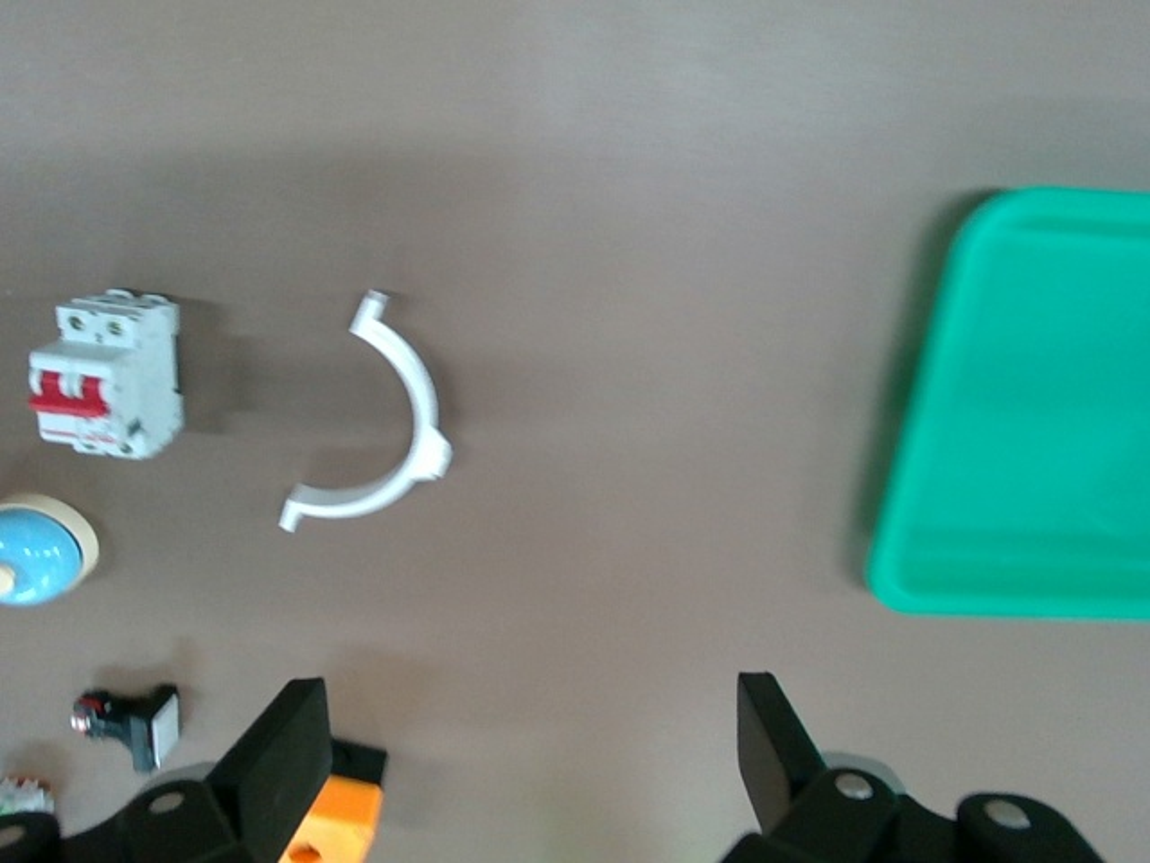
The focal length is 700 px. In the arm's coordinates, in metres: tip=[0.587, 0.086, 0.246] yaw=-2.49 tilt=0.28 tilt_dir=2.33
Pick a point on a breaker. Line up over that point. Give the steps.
Breaker: at (105, 387)
Where the gripper would land: (540, 367)
Offset right in the image ≈ -0.204 m
Offset up in the image ≈ 0.016 m, ignoring height (the point only appears below the landing spot because of the viewpoint)
Image right, in the arm's axes = (cos(yaw), sin(yaw)) = (cos(-2.49), sin(-2.49)) = (-0.795, -0.606)
Image up, in the arm's axes = (-sin(yaw), cos(yaw)) = (0.606, -0.795)
Move = offset right · image right + offset up · image up = -0.204 · (-0.795, -0.606) + 0.016 · (0.606, -0.795) = (0.172, 0.111) m
Target = tip + move = (0.587, 0.086) + (0.172, 0.111) = (0.759, 0.197) m
Distance to move = √(0.172² + 0.111²) = 0.205 m
Lined up before the move (within 0.02 m)? 0.205 ≥ 0.02, so no
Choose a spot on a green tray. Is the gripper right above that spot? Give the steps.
Green tray: at (1016, 507)
Where the gripper would land: (540, 367)
Offset right in the image ≈ 0.307 m
Offset up in the image ≈ -0.105 m
Image right, in the arm's axes = (cos(yaw), sin(yaw)) = (cos(-2.49), sin(-2.49)) = (-0.795, -0.606)
Image up, in the arm's axes = (-sin(yaw), cos(yaw)) = (0.606, -0.795)
Move = offset right · image right + offset up · image up = 0.307 · (-0.795, -0.606) + (-0.105) · (0.606, -0.795) = (-0.308, -0.103) m
Target = tip + move = (0.587, 0.086) + (-0.308, -0.103) = (0.279, -0.017) m
Distance to move = √((-0.308)² + (-0.103)²) = 0.325 m
Lined up (within 0.02 m)? 0.325 ≥ 0.02, so no
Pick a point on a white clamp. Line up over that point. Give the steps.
White clamp: at (428, 457)
Where the gripper would land: (540, 367)
Offset right in the image ≈ -0.066 m
Offset up in the image ≈ -0.047 m
Image right, in the arm's axes = (cos(yaw), sin(yaw)) = (cos(-2.49), sin(-2.49)) = (-0.795, -0.606)
Image up, in the arm's axes = (-sin(yaw), cos(yaw)) = (0.606, -0.795)
Move = offset right · image right + offset up · image up = -0.066 · (-0.795, -0.606) + (-0.047) · (0.606, -0.795) = (0.024, 0.077) m
Target = tip + move = (0.587, 0.086) + (0.024, 0.077) = (0.611, 0.163) m
Distance to move = √(0.024² + 0.077²) = 0.081 m
Lined up before the move (within 0.02 m)? 0.081 ≥ 0.02, so no
